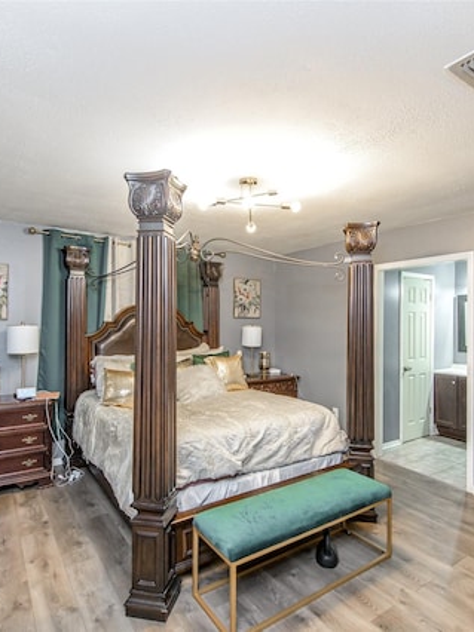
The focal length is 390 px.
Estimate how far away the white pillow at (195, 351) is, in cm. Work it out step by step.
Opposite edges: (176, 357), (209, 346)
Actual span ≈ 39.8 cm
Span in the image = √((209 − 176)² + (357 − 346)²) = 35 px
Distance = focal length × actual span ÷ span in the image = 390 × 39.8 ÷ 35 = 443.5 cm
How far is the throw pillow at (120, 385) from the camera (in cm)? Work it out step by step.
Opposite edges: (118, 369), (118, 406)
Actual span ≈ 31.7 cm
Span in the image = 406 − 369 = 37 px
Distance = focal length × actual span ÷ span in the image = 390 × 31.7 ÷ 37 = 334.1 cm
